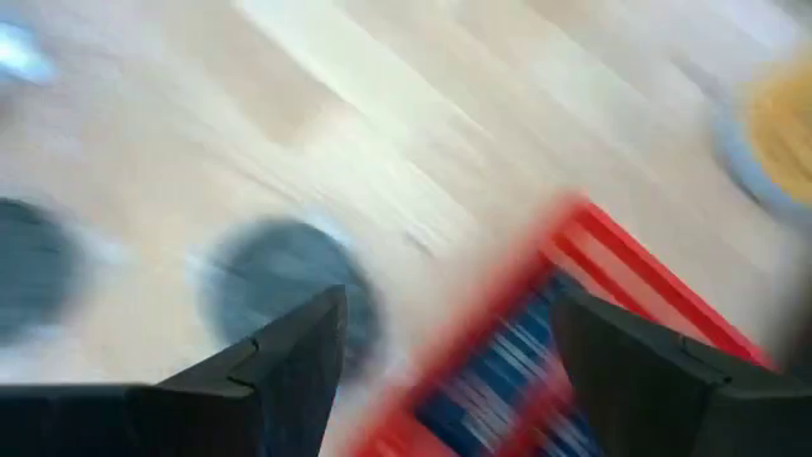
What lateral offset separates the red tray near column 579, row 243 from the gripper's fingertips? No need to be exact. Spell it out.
nine centimetres right
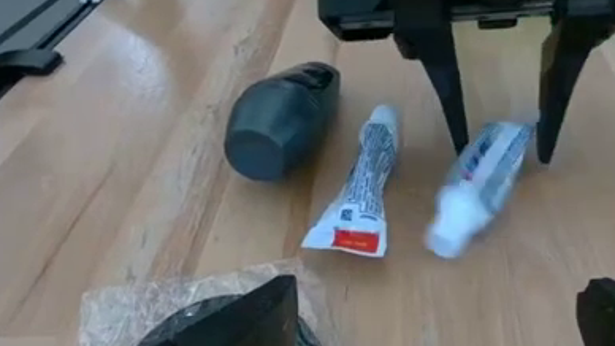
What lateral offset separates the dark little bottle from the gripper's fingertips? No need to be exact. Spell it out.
six centimetres left
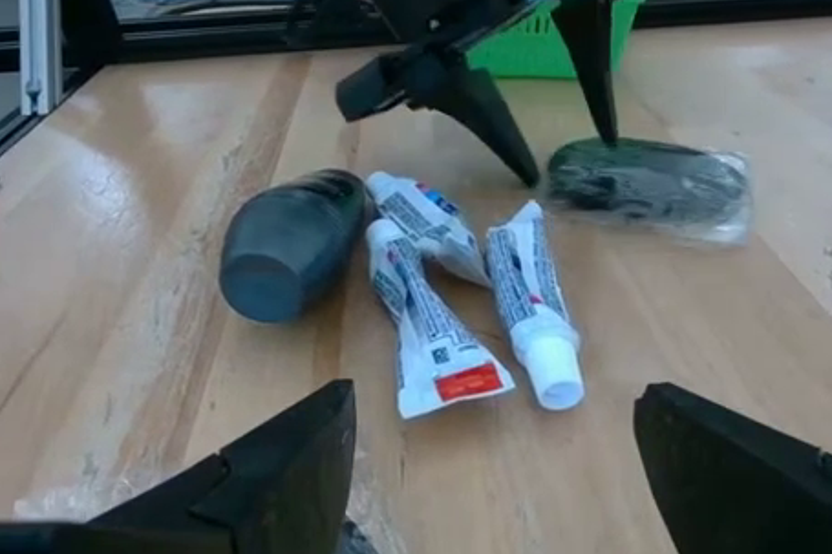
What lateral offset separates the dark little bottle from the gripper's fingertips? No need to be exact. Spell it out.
six centimetres left
